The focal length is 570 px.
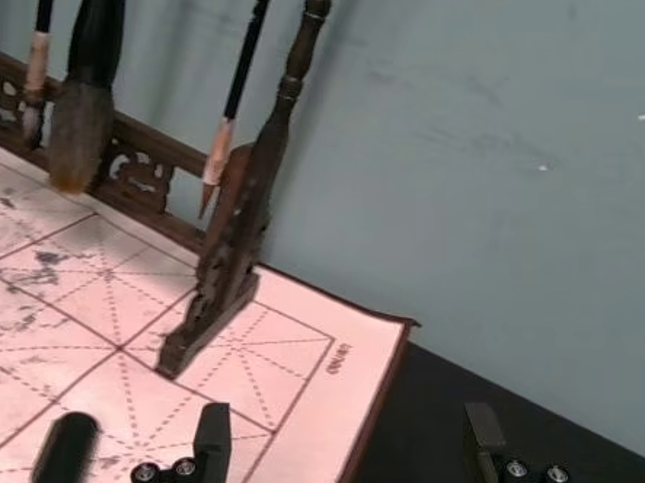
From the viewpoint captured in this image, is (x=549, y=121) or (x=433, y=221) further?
(x=433, y=221)

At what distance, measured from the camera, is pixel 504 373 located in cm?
41.9

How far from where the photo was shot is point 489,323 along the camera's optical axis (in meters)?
0.410

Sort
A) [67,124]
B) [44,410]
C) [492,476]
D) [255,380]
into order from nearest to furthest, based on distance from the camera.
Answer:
[492,476]
[44,410]
[67,124]
[255,380]

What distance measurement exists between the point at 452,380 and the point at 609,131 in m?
0.188

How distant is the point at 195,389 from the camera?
1.021 feet

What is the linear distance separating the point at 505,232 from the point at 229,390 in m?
0.207

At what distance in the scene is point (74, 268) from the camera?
36.2 centimetres

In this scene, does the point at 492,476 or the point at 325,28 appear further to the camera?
the point at 325,28

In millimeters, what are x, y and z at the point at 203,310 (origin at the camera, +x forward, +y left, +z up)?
(320, 67, -39)

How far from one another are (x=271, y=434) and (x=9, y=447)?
122 millimetres

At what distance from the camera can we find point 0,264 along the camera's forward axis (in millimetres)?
343

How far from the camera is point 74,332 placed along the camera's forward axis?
316mm

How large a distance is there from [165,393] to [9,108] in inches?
8.06

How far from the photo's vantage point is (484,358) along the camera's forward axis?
420 mm

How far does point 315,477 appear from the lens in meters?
0.284

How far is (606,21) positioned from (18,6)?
42.3 cm

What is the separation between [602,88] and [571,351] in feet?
0.588

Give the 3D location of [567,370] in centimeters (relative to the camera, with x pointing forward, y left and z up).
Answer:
(40.3, -17.3, -9.1)

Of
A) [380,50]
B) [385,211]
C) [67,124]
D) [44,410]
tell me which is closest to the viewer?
[44,410]

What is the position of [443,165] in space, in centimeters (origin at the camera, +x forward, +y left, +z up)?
(38.2, -8.1, 5.1)

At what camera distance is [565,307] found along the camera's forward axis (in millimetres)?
388

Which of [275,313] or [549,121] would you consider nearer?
[549,121]
